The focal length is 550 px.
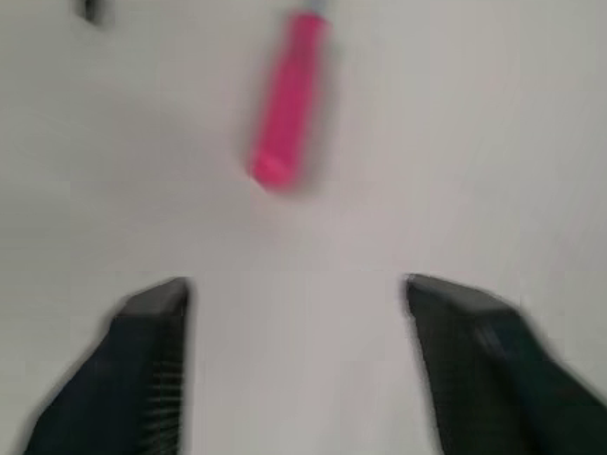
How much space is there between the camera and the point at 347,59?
26.0 cm

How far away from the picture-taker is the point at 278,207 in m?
0.225

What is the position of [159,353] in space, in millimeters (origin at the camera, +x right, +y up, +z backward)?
(-19, -17, -70)

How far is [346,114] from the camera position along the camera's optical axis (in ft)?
0.815

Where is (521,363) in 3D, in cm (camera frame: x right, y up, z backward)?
(2.7, -1.7, -7.0)

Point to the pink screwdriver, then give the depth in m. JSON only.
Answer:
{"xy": [288, 122], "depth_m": 0.228}

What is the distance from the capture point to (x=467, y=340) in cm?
7.7

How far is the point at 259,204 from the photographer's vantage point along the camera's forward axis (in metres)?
0.224

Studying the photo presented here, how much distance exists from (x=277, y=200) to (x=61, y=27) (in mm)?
128

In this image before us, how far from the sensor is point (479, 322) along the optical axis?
0.249 ft

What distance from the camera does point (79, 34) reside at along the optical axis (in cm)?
24.1

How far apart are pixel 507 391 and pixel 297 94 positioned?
18.5 cm

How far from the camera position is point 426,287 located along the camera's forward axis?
9.5 centimetres
